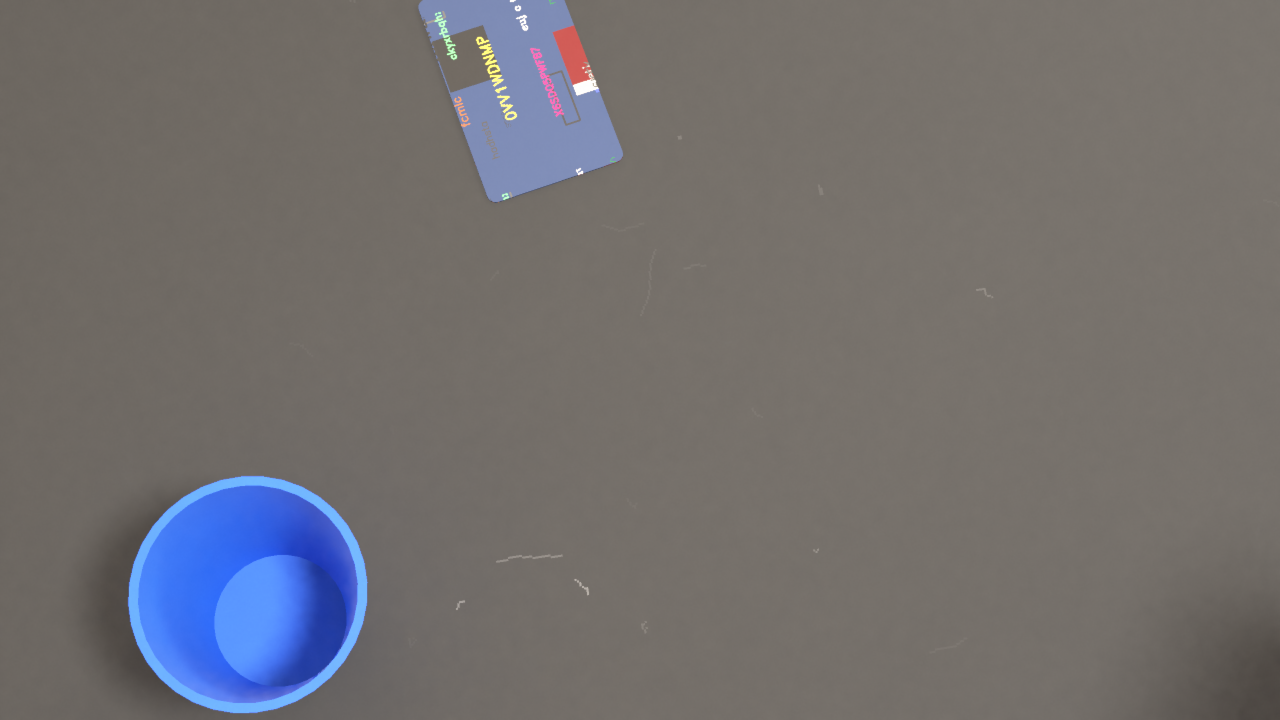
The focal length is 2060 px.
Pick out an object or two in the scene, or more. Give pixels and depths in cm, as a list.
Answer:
- cup (247, 594): 73.1 cm

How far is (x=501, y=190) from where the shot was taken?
77.3 cm

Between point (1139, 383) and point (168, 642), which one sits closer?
point (168, 642)

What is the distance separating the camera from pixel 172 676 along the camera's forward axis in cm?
64.5

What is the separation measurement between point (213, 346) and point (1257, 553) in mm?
390

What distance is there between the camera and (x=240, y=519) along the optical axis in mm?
690

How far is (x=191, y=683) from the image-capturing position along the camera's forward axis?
65.5cm

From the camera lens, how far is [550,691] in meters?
0.732

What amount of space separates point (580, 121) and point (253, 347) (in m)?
0.149

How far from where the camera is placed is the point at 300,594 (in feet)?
2.401

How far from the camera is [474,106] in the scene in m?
0.780

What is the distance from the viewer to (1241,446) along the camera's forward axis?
2.504 ft

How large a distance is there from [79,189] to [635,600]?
0.844ft

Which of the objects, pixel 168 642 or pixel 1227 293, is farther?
pixel 1227 293

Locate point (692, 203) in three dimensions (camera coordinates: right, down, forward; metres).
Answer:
(0.020, -0.059, 0.776)

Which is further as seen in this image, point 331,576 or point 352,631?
point 331,576

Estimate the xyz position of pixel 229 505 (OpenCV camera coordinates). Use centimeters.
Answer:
(-13.4, 4.8, 67.4)

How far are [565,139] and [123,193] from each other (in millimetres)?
166
